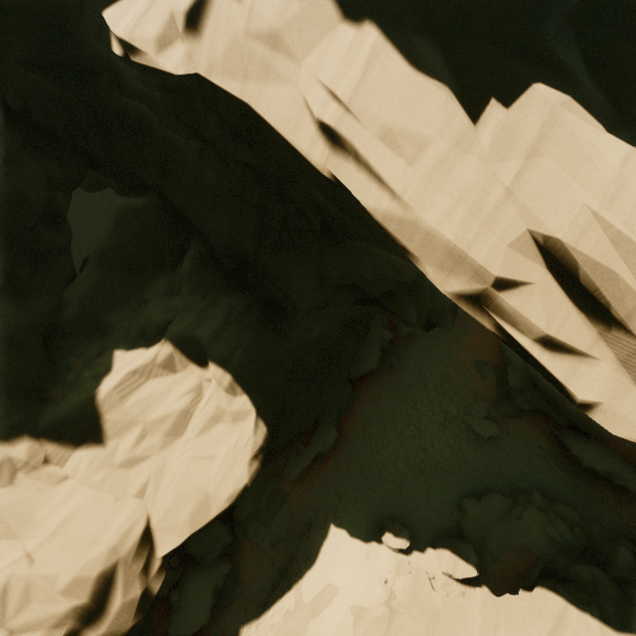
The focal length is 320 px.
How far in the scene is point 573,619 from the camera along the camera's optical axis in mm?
9133

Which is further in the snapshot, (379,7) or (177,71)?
(177,71)

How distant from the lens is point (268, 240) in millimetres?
11125

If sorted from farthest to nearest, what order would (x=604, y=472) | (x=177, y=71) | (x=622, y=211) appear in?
(x=604, y=472) > (x=177, y=71) > (x=622, y=211)

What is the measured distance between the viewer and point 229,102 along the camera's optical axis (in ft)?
22.9

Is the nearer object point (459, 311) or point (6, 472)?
point (6, 472)

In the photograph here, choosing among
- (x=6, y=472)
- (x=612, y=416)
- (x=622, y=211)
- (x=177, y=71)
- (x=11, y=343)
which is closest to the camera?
(x=622, y=211)

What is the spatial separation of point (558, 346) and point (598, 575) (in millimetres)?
9865

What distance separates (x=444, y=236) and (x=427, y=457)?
50.4 ft

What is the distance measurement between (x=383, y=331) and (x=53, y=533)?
16.6 m

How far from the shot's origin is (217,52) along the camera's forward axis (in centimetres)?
643

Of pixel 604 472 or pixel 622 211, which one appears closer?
pixel 622 211

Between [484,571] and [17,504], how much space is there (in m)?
17.4

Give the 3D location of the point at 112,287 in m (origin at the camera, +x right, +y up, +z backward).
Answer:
(-7.23, 1.07, -11.21)

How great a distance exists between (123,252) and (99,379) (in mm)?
4431

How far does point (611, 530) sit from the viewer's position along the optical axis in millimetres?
16391

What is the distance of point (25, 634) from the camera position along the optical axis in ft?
25.0

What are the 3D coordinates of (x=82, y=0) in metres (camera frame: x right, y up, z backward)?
(-5.23, 7.06, -7.07)

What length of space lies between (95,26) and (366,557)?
63.3 ft

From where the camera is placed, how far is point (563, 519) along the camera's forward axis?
15.5 metres

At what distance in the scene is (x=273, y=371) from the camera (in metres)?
12.6

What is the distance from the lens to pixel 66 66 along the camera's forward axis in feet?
27.4

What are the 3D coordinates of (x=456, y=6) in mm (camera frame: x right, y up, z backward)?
(2313, 5197, -5305)
